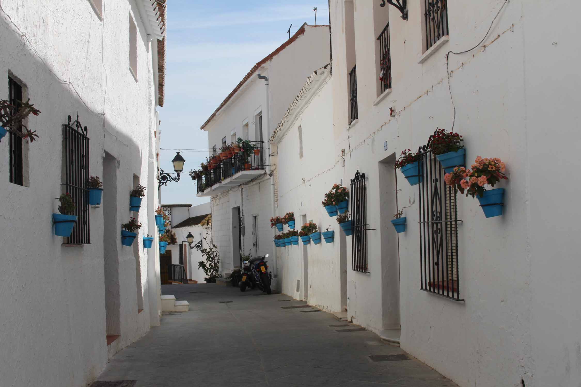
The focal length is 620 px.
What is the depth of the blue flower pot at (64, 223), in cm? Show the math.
Endpoints: (52, 219), (76, 219)
Actual size ≈ 20.3 cm
Size in pixels = 76 - 52 = 24 px
Distance = focal length × actual size / size in pixels = 620 × 20.3 / 24 = 524.4 cm
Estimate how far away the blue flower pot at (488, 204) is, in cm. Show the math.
Endpoints: (490, 189), (490, 217)
Actual size ≈ 21.7 cm
Size in pixels = 217 - 189 = 28 px
Distance = focal length × actual size / size in pixels = 620 × 21.7 / 28 = 480.5 cm
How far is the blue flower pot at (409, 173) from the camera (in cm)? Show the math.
Endpoints: (400, 171), (422, 164)
Actual size ≈ 25.6 cm
Size in pixels = √((422 - 400)² + (171 - 164)²) = 23 px
Distance = focal length × actual size / size in pixels = 620 × 25.6 / 23 = 690.1 cm
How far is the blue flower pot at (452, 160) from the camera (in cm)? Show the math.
Endpoints: (436, 157), (465, 149)
Actual size ≈ 27.2 cm
Size in pixels = √((465 - 436)² + (157 - 149)²) = 30 px
Distance = focal length × actual size / size in pixels = 620 × 27.2 / 30 = 562.1 cm
